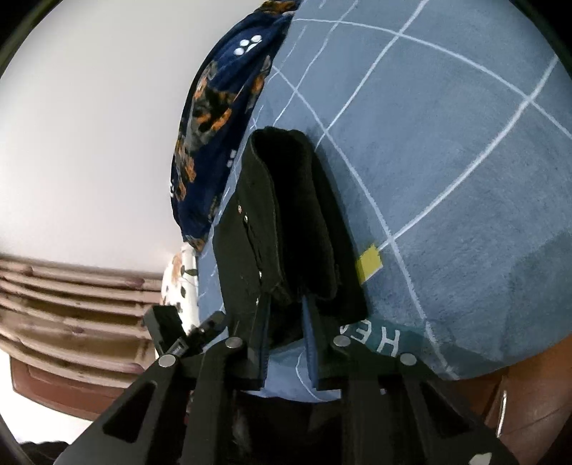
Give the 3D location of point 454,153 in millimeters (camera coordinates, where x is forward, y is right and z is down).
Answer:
(87, 92, -49)

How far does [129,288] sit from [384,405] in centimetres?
145.7

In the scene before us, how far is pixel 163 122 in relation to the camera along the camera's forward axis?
0.542 meters

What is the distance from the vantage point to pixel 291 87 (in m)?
0.268

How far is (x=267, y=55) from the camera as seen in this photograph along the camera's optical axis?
34.7 cm

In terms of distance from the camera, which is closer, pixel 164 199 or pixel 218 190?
pixel 218 190

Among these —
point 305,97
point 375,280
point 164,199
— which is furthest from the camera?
point 164,199

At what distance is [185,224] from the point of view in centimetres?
70.0

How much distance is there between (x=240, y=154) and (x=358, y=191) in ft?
1.263

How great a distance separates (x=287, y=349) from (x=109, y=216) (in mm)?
1018

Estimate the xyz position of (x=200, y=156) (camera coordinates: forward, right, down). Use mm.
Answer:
(492, -210, -215)

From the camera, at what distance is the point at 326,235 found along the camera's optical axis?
0.143m

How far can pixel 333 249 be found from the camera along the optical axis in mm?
149

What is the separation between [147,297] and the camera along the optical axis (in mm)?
1113

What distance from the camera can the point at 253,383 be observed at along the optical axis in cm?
6.6

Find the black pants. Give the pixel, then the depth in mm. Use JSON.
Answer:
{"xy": [296, 222], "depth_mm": 158}

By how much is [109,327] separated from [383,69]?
146.0 cm

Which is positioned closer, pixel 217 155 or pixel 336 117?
pixel 336 117
